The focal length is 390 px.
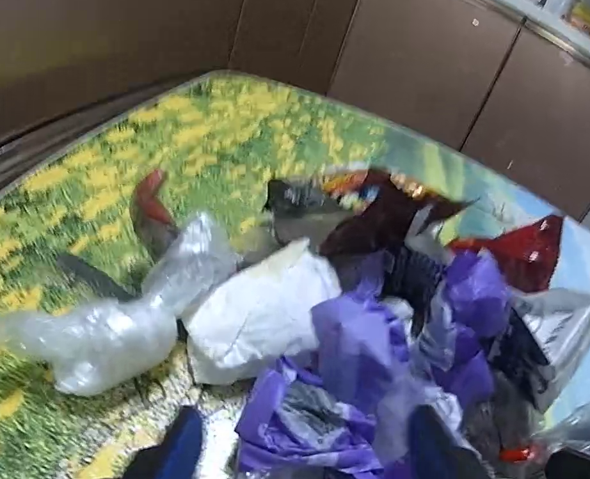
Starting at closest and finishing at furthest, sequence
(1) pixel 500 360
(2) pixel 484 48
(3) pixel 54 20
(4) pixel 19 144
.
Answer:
(1) pixel 500 360 < (3) pixel 54 20 < (4) pixel 19 144 < (2) pixel 484 48

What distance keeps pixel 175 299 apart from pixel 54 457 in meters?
0.080

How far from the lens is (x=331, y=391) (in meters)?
0.119

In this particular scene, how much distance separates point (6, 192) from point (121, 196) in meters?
0.089

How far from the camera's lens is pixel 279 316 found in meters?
0.152

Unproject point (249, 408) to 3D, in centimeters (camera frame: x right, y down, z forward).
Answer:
(-1.5, 5.4, 11.8)

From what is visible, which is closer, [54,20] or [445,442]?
[445,442]

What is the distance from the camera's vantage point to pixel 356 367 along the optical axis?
0.389ft

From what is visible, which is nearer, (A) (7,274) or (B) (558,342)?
(B) (558,342)

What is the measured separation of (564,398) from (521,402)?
3.71 inches

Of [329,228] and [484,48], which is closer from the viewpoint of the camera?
[329,228]

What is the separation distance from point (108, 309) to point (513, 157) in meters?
1.189

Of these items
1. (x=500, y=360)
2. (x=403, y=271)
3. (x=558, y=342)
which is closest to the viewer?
(x=558, y=342)

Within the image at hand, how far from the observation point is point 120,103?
0.442 m

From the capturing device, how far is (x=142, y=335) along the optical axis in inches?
5.28

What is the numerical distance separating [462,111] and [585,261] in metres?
0.806

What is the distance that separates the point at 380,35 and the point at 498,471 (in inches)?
45.49

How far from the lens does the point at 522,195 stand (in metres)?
0.437

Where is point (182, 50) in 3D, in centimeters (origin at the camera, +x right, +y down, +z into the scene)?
(-16.1, -28.1, 51.1)

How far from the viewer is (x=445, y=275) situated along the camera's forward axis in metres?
0.157

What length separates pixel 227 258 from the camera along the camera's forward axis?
0.557 feet

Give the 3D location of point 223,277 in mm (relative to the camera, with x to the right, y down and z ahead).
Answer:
(-31, 16, 168)

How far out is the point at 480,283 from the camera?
0.145 metres
